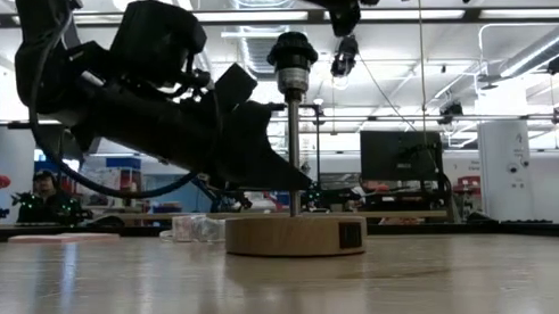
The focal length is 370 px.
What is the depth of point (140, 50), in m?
0.322
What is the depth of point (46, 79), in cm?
31.7
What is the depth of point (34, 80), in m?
0.318
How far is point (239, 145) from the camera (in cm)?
27.7
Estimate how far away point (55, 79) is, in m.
0.317
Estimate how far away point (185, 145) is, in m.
0.332
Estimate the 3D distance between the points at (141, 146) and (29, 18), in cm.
16.2
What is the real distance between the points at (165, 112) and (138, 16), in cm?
8.8
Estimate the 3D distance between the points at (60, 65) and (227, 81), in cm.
14.2
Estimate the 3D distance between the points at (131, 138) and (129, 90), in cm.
4.2
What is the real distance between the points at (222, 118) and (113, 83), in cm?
10.0
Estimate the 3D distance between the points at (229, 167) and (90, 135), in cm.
13.9
